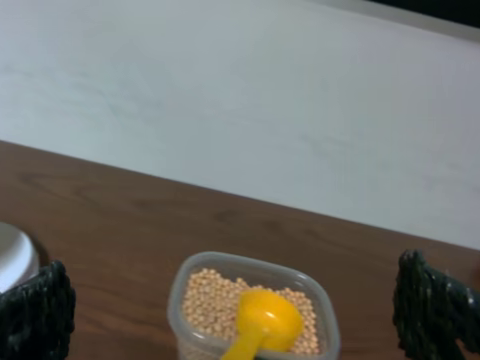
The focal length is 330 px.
Input: Figure out if the end effector must move up or down in its own image frame to point at the yellow scoop seen at <268, 316>.
(A) down (B) up
Output: A
Input: How far is the yellow scoop seen at <268, 316> in front of your fingers, counting only the direction they point?
(A) 11.3 inches (B) 6.1 inches (C) 3.2 inches (D) 1.7 inches
Output: B
Input: left or right of the jaws: the yellow scoop seen at <268, 316>
(A) right (B) left
Output: A
